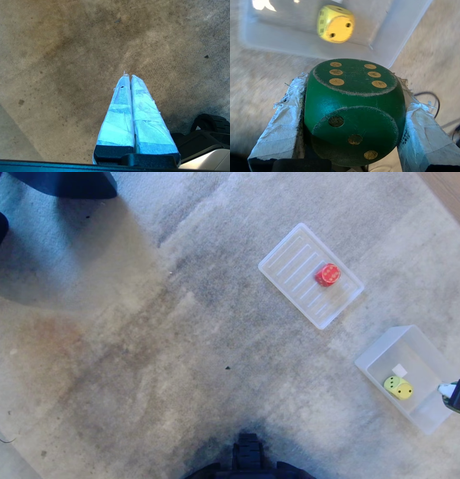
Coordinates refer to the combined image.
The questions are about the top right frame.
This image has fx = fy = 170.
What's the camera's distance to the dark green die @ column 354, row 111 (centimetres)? 7.8
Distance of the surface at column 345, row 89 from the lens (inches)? 3.3
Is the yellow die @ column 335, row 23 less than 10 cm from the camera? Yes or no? no
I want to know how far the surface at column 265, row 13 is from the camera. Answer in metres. 0.270
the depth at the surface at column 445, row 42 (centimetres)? 49.2
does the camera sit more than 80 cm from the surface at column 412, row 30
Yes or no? no
